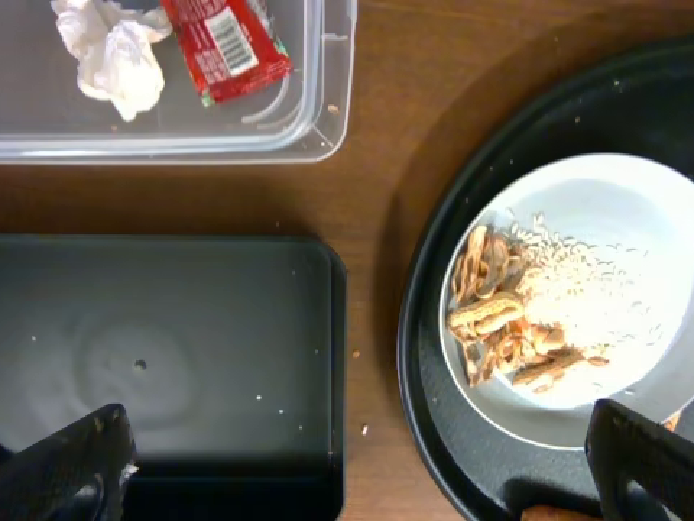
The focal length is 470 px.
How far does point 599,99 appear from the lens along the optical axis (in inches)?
10.88

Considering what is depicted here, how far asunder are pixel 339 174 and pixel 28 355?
235 millimetres

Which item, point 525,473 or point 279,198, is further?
point 525,473

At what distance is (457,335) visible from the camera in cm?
29.2

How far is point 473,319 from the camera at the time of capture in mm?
287

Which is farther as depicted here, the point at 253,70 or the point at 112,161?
the point at 112,161

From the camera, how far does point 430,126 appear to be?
28.5 cm

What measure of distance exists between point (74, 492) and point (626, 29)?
0.34 meters

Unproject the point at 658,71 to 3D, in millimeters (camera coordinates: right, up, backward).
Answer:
(186, 113, -270)

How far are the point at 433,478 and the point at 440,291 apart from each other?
5.12 inches

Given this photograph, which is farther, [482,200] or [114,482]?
[482,200]

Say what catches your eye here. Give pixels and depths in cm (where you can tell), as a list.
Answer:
- red wrapper (226, 35): 25.3 cm
- clear tub (305, 130)
- white scrap (110, 58): 23.4 cm
- flat black tray (132, 361): 31.3 cm

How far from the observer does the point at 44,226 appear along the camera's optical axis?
0.984 ft

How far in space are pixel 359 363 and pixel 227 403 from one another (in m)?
0.09

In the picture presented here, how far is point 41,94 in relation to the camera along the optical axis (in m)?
0.28

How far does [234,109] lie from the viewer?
276 mm

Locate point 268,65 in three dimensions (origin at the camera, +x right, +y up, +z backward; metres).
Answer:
(-0.043, 0.106, -0.257)

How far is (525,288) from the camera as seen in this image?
0.951 ft
